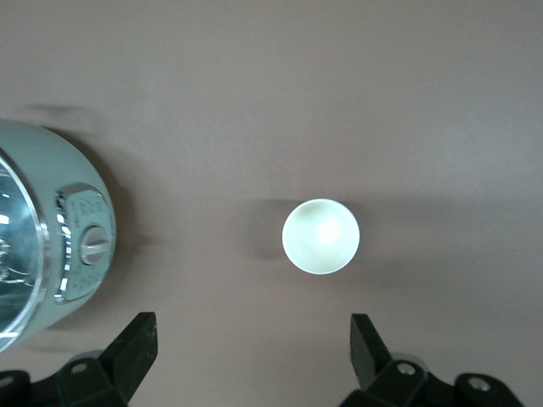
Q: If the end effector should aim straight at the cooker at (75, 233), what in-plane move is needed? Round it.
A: left by 7 inches / up by 1 inch
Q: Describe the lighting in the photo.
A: The light is dim and soft, with blurry shadows around the objects.
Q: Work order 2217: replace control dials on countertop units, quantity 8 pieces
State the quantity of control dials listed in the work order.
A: The work order lists 8 pieces.
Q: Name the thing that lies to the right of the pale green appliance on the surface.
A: a round white object
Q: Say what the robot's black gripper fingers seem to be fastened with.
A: metal screws or bolts
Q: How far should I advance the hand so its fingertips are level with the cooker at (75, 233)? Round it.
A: around 6 inches
